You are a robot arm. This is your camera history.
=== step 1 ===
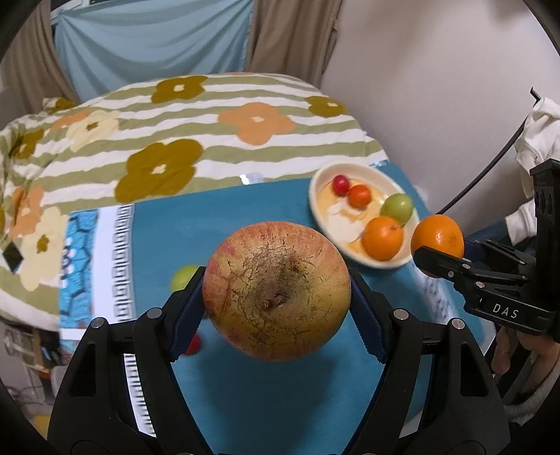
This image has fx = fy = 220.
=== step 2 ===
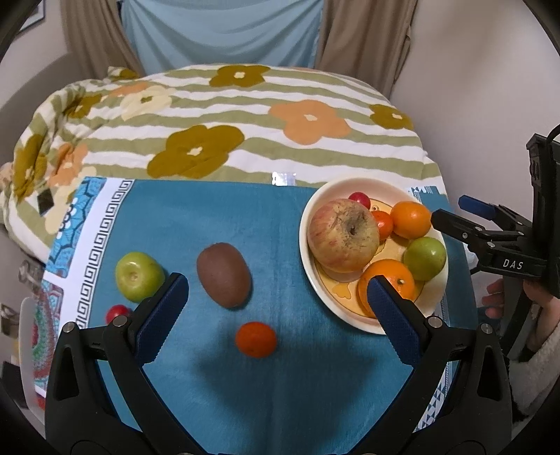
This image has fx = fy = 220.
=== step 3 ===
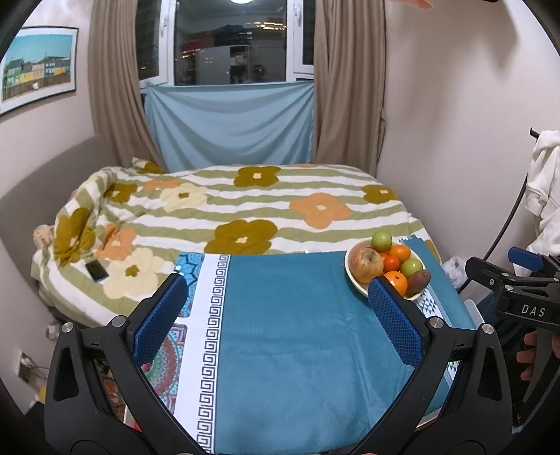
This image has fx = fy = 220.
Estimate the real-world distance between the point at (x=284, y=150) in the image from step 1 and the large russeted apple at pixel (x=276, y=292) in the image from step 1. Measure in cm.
66.7 centimeters
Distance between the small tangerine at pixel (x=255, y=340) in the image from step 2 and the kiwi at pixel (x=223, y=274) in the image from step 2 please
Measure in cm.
Approximately 6.6 centimeters.
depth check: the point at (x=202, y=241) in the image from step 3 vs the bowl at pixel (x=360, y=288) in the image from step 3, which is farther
Looks like the point at (x=202, y=241) in the image from step 3.
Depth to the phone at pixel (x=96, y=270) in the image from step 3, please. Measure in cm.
About 61.2 centimeters.
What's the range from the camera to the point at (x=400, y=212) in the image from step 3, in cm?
93.6 centimeters or so.
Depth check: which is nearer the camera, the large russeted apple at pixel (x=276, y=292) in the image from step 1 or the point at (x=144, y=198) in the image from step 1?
I'd say the large russeted apple at pixel (x=276, y=292) in the image from step 1.
